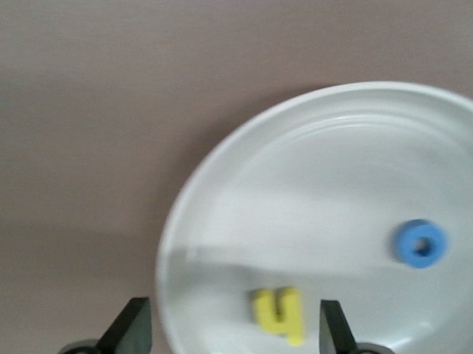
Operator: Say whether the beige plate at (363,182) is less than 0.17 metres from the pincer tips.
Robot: yes
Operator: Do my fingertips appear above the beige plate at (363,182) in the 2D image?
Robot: no
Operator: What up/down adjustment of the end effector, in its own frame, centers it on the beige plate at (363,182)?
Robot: 0.050 metres up
